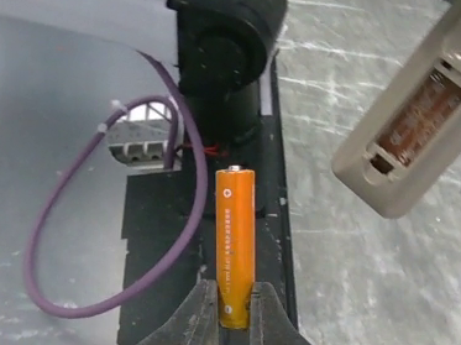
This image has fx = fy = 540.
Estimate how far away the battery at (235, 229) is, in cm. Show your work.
Real size ≈ 4.3 cm
Edges: (234, 166), (237, 328)
Size in the image = √((237 − 234)² + (328 − 166)²) = 162 px
Depth = focal length × real size / size in the image = 540 × 4.3 / 162 = 14.3 cm
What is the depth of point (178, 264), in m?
0.405
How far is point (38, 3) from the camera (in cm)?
37.8
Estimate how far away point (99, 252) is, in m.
0.414
